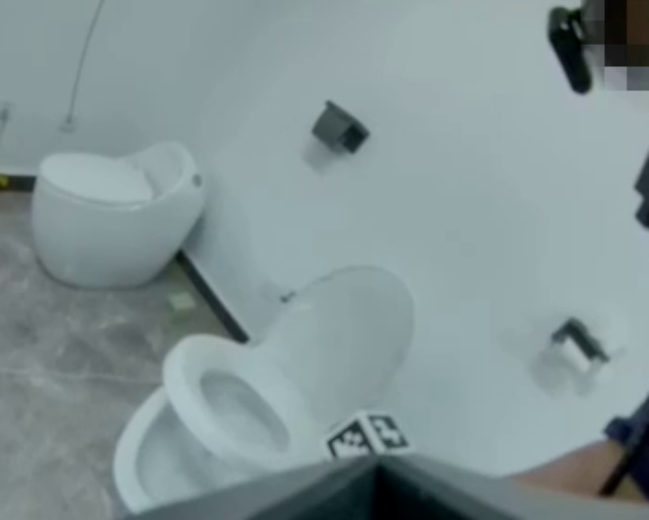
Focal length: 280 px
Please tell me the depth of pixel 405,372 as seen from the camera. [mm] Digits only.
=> 934
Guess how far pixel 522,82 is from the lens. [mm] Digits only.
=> 768
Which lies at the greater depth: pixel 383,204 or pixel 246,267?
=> pixel 246,267
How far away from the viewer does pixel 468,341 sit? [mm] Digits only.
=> 832
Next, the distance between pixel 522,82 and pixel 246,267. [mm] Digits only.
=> 1310
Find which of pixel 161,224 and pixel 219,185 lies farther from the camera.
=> pixel 219,185
